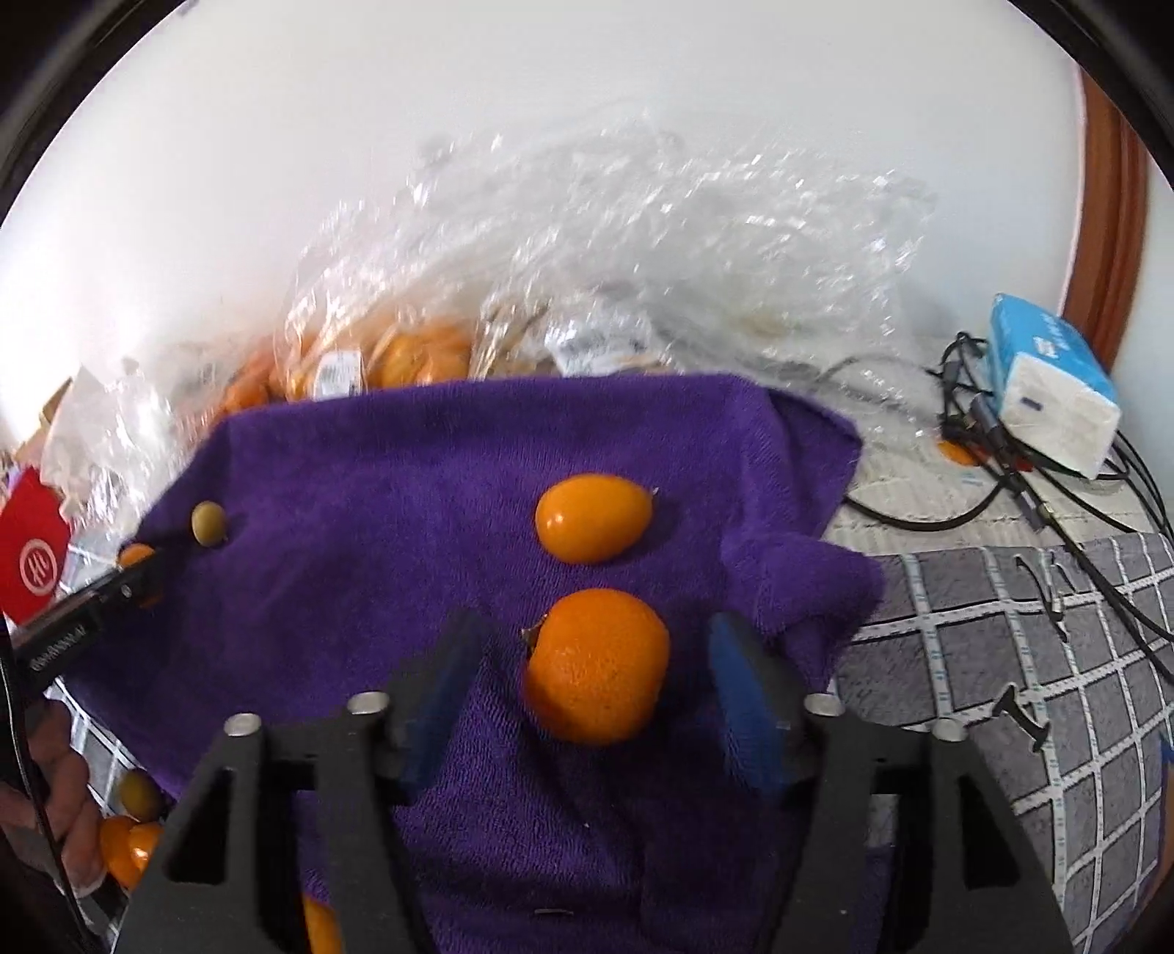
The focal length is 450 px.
Advising a photographer using on-camera flash on two matching objects: which risks being underexposed, the oval kumquat at (593, 517) or the tangerine at (596, 664)? -> the oval kumquat
For a time-of-flight sensor at the lens, would the tangerine at (596, 664) or the oval kumquat at (593, 517) return its echo later? Answer the tangerine at (596, 664) or the oval kumquat at (593, 517). -> the oval kumquat
